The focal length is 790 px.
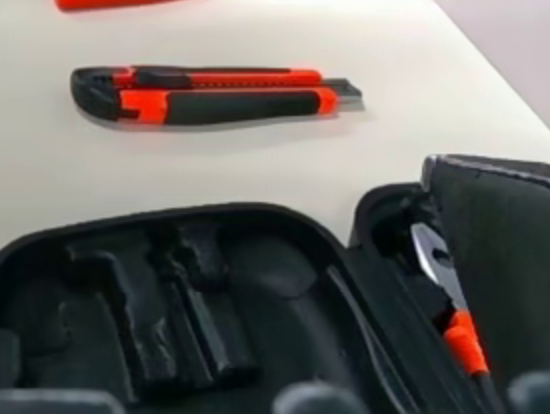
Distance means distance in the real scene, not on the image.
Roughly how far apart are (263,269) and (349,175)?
9.5 centimetres

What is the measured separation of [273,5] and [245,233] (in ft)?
0.736

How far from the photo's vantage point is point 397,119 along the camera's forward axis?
1.387 ft

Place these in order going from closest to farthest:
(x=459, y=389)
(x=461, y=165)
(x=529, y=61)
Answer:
(x=461, y=165), (x=459, y=389), (x=529, y=61)

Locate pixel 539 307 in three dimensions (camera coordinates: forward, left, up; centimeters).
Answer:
(8.3, -2.5, -1.0)

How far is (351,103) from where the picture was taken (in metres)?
0.426

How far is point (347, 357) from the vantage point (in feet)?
0.924

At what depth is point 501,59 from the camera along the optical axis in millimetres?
497

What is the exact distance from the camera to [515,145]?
0.427 metres

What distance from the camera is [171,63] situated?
42.1 centimetres

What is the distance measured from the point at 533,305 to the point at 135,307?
20.6cm

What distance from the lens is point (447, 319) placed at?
0.298 m

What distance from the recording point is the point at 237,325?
0.282 m

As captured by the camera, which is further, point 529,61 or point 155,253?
point 529,61

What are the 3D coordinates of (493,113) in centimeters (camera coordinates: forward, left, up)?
(44.7, -11.5, 5.1)

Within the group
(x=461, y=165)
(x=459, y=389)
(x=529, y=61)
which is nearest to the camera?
(x=461, y=165)

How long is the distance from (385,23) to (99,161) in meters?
0.229

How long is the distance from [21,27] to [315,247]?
0.720 feet

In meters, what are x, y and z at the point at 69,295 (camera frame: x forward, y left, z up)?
(0.282, 0.074, -0.032)

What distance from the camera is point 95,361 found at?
0.266 meters

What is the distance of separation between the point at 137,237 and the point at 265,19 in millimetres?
226

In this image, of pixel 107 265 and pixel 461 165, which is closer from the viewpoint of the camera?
pixel 461 165

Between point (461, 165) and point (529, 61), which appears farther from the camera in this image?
point (529, 61)
